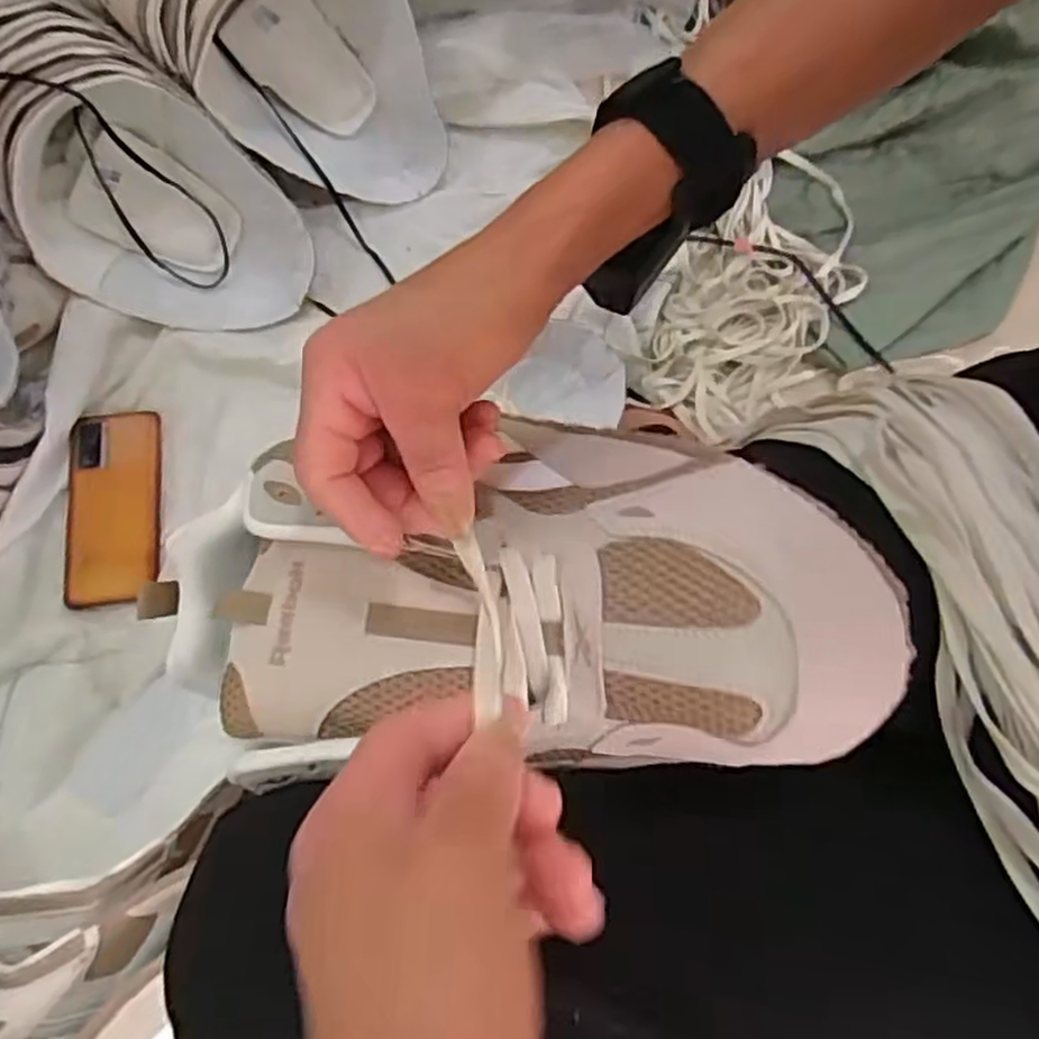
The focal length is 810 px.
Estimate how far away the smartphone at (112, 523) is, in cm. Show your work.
Edge pixels: (113, 414), (112, 605)
Actual size across the view ≈ 16.4 cm
Apparent size = √((113 - 112)² + (605 - 414)²) = 191 px
Distance from the camera = focal length × actual size / apparent size = 810 × 16.4 / 191 = 69.5 cm
